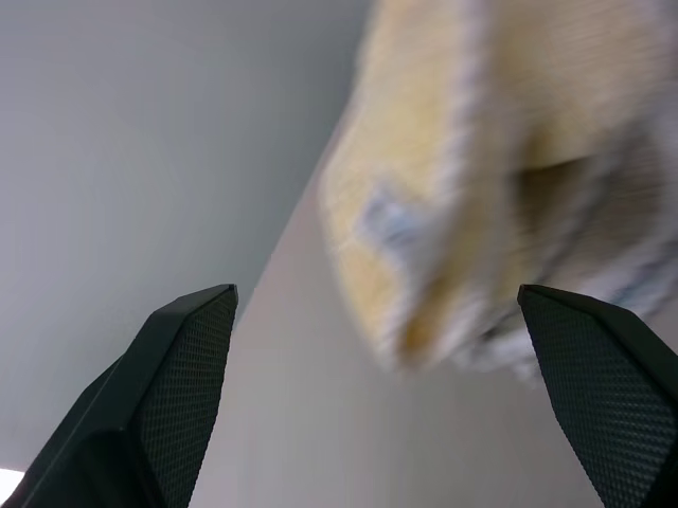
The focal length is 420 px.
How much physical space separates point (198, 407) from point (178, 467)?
1.1 centimetres

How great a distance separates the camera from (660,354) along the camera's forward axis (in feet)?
0.217

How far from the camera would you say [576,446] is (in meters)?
0.079

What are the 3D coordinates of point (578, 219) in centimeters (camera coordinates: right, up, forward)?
(6.8, 1.0, 11.6)

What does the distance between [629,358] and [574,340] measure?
0.015 m

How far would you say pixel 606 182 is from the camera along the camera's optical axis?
11.2 cm

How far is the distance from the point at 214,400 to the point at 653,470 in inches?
2.95

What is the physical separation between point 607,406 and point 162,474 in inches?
2.90

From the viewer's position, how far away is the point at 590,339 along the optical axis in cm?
7.6

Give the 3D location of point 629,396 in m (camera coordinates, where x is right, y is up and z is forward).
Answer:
(0.047, -0.023, 0.066)

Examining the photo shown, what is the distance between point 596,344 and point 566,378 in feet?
0.044

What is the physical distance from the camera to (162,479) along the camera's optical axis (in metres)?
0.061

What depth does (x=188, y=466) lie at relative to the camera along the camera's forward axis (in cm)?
7.0

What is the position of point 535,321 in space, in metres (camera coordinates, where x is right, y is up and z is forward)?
(0.047, -0.016, 0.097)

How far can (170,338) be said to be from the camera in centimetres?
6.9

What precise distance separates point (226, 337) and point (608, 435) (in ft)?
0.252

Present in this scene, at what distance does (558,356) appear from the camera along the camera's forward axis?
3.43 inches

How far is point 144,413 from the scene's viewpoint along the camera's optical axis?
5.8 centimetres
